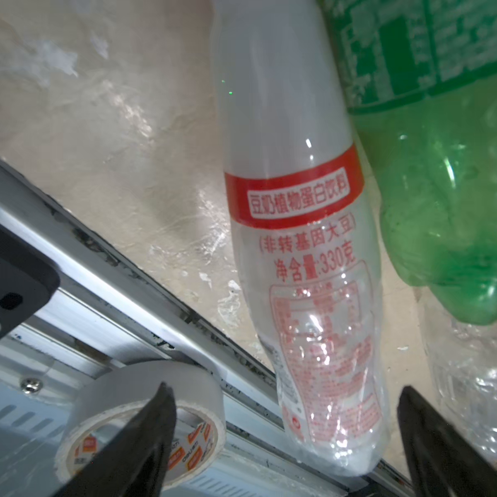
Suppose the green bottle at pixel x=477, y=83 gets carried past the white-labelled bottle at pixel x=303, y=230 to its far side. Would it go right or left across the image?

Left.

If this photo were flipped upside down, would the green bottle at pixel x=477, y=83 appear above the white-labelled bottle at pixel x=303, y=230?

No.

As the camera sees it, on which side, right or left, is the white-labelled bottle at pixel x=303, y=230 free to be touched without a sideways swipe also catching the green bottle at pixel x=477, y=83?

Left.

